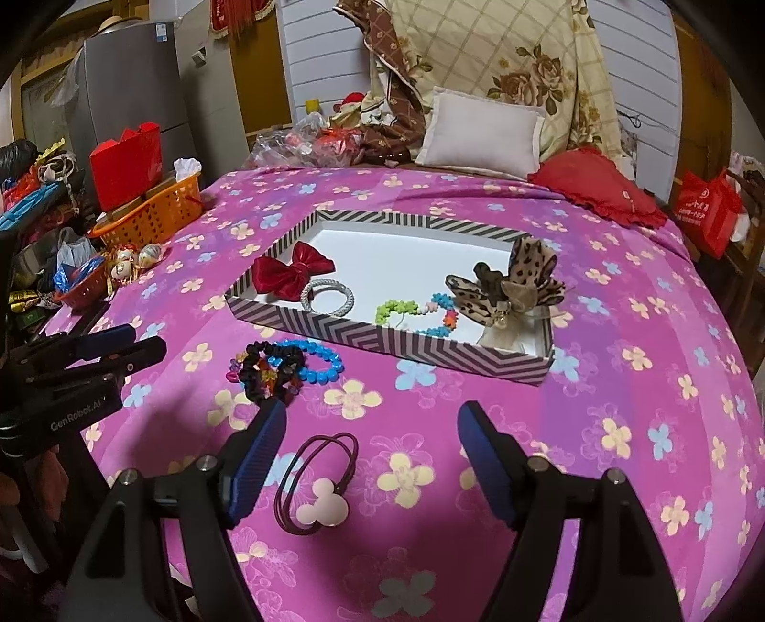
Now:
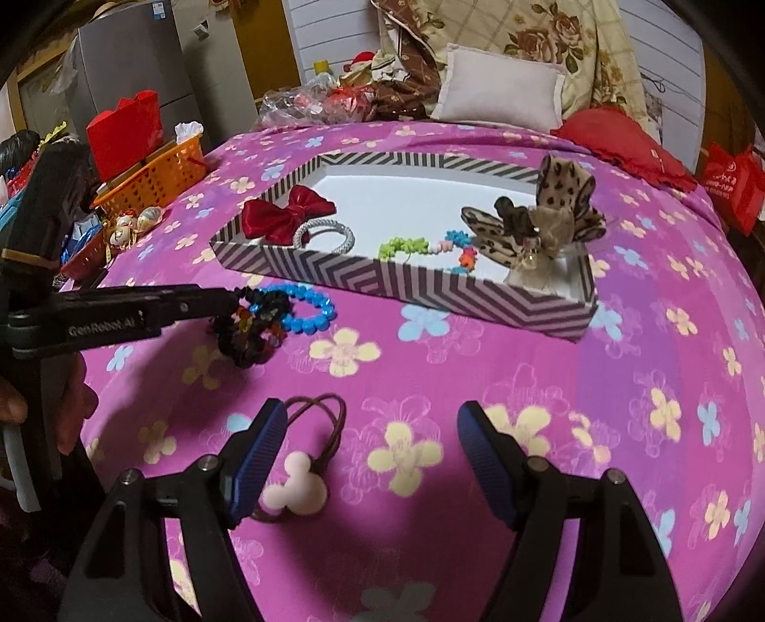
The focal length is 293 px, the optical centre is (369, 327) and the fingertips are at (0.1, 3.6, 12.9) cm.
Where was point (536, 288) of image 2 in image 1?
[505, 347]
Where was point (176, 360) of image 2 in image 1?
[199, 402]
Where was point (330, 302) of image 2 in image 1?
[338, 357]
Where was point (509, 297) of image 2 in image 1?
[483, 355]
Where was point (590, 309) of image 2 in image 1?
[548, 362]
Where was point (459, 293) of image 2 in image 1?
[443, 352]
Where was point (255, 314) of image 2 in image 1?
[277, 368]
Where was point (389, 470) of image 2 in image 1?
[395, 489]
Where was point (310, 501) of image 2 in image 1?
[335, 516]
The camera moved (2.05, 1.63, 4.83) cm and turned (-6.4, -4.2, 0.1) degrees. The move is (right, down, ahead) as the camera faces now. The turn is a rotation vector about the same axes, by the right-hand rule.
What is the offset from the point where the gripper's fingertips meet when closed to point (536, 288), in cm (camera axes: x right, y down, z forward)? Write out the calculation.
Same point in image 1: (505, 347)
Lens distortion: too large to triangulate
Depth by eye ≈ 18.3 cm
Right of the camera ≈ 11.9 cm
Down from the camera ≈ -2.7 cm
Offset = (right, down, depth) − fingertips = (11.9, -2.7, 18.3) − (0.1, 3.6, 12.9) = (11.8, -6.3, 5.4) cm
Would the fingertips close on that exact spot? no
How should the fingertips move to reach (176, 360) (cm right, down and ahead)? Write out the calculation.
Same point in image 1: (199, 402)
Lens distortion: too large to triangulate
Depth by eye ≈ 20.8 cm
Right of the camera ≈ -16.3 cm
Down from the camera ≈ 2.8 cm
Offset = (right, down, depth) − fingertips = (-16.3, 2.8, 20.8) − (0.1, 3.6, 12.9) = (-16.4, -0.8, 7.9) cm
Would the fingertips close on that exact spot? no
